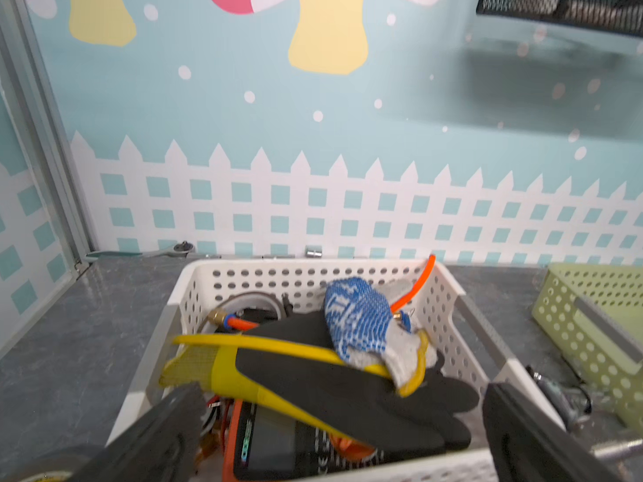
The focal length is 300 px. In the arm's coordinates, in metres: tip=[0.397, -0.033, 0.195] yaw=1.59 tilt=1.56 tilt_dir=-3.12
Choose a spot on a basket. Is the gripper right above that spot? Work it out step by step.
Basket: at (452, 477)
Going straight down, the gripper lands: below the image
Offset right in the image ≈ 0.092 m
Offset up in the image ≈ 0.048 m
Image right, in the arm's axes = (cos(yaw), sin(yaw)) = (cos(1.59), sin(1.59)) = (-0.019, 1.000)
Image up, in the arm's axes = (-sin(yaw), cos(yaw)) = (-1.000, -0.019)
Move = offset right · image right + offset up · image up = 0.092 · (-0.019, 1.000) + 0.048 · (-1.000, -0.019) = (-0.050, 0.091) m
Goal = tip + move = (0.397, -0.033) + (-0.050, 0.091) = (0.347, 0.058) m
Distance to move = √((-0.050)² + 0.091²) = 0.104 m
Lined up (within 0.02 m)? 0.104 ≥ 0.02, so no
